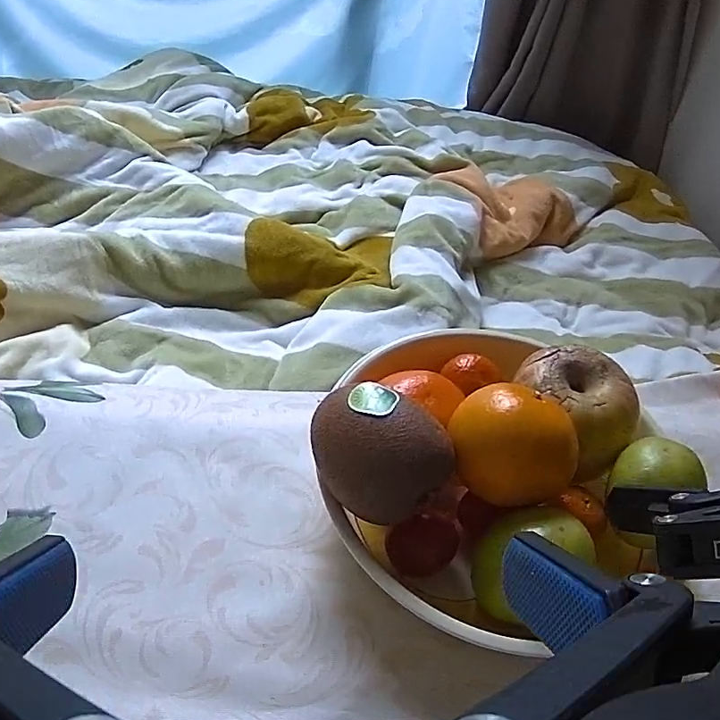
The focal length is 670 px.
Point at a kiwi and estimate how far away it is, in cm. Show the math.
Position in the image: (379, 460)
Edges: (324, 398), (425, 499)
Size in the image = sqrt((425 - 324)^2 + (499 - 398)^2) = 143 px
True size: about 5.9 cm
Distance from the camera = focal length * true size / size in the image = 670 * 5.9 / 143 = 27.6 cm
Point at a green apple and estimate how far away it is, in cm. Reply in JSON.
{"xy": [483, 577], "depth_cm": 25.8}
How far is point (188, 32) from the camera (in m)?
1.28
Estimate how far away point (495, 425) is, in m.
0.26
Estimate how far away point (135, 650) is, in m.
0.26
